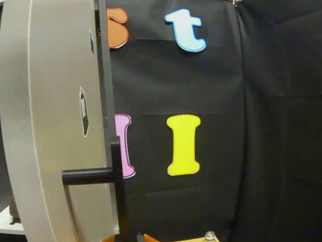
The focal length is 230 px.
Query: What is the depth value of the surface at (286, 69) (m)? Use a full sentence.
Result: The distance from the camera to the surface at (286, 69) is 0.79m.
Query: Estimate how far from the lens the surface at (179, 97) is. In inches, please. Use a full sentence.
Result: In this image, the depth of the surface at (179, 97) is roughly 37in.
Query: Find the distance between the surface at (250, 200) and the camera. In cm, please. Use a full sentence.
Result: The surface at (250, 200) sits 95cm from the camera.
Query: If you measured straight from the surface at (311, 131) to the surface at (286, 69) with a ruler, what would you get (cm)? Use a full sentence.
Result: The direct distance between the surface at (311, 131) and the surface at (286, 69) works out to 29cm.
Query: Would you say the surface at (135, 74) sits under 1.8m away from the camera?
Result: yes
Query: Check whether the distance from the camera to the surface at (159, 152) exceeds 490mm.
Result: yes
